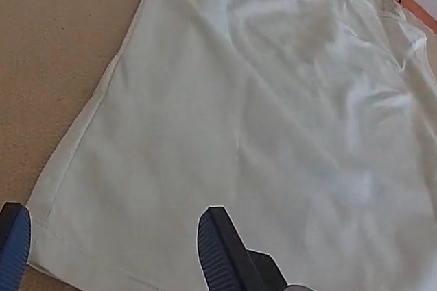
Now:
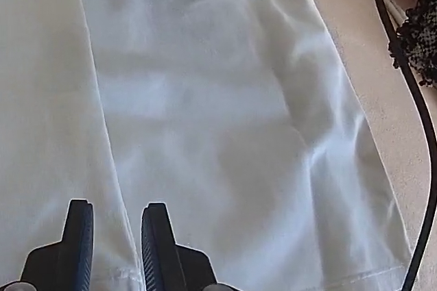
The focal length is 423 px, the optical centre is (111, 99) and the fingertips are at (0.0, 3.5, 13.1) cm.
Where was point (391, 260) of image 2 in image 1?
out of view
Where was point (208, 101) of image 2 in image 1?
[390, 197]
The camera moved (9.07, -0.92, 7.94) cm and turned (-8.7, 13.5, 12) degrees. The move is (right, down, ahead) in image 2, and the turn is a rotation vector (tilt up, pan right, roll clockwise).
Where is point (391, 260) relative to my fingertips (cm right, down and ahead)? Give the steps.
In image 1: out of view, so can't triangulate
Estimated depth ~ 20.0 cm
Right of the camera ~ 16.9 cm
Down from the camera ~ 9.8 cm
Offset = (right, down, depth) - fingertips = (16.9, 9.8, 20.0) - (0.0, 3.5, 13.1) = (16.9, 6.3, 6.9) cm
Between the fingers? no
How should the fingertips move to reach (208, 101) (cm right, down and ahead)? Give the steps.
In image 1: (390, 197)
Lens distortion: too large to triangulate
Estimated depth ~ 21.0 cm
Right of the camera = (x - centre x) * depth / focal length = (208 - 111) * 21.0 / 423 = 4.8 cm
Down from the camera = (y - centre y) * depth / focal length = (101 - 99) * 21.0 / 423 = 0.1 cm
Offset = (right, down, depth) - fingertips = (4.8, 0.1, 21.0) - (0.0, 3.5, 13.1) = (4.8, -3.4, 7.9) cm
Between the fingers? no
